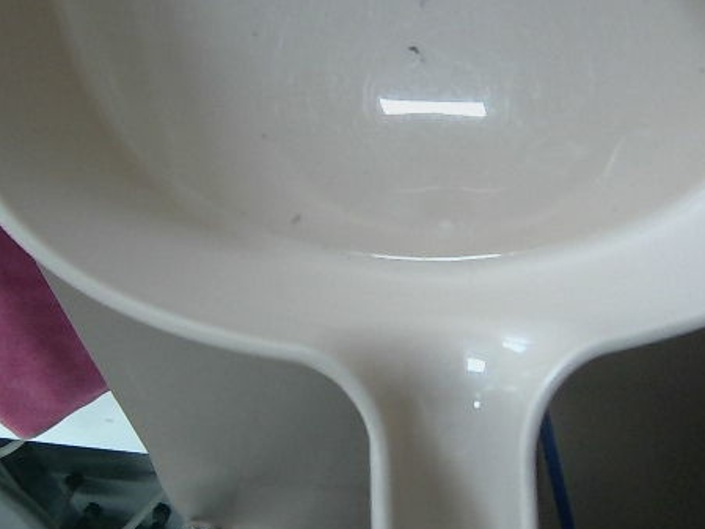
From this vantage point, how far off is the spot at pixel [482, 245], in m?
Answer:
0.176
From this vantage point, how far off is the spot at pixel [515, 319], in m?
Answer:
0.149
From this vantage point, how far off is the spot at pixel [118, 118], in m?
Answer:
0.191
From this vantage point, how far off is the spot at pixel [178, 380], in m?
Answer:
0.614
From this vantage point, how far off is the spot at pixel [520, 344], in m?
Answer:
0.142
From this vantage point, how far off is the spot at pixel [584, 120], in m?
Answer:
0.175
